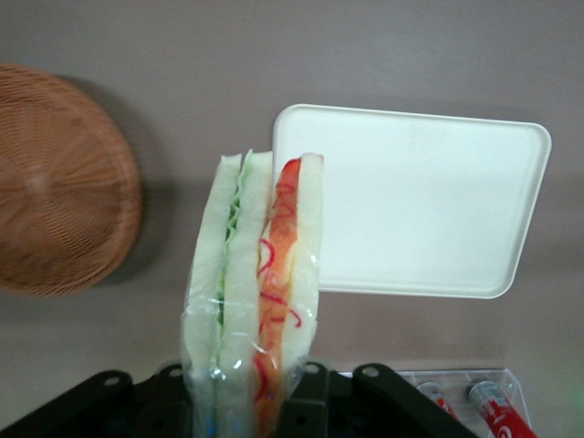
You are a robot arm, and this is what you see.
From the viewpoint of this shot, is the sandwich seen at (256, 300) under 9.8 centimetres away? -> No
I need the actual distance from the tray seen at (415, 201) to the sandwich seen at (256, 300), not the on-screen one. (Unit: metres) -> They're about 0.43 metres apart.
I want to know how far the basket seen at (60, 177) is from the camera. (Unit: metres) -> Approximately 0.48 metres.
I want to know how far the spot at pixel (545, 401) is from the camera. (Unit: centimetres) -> Roughly 63 centimetres from the viewpoint.
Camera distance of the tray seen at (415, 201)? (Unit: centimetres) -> The depth is 51 centimetres.
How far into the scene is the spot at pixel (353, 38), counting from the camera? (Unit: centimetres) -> It's 45 centimetres away.
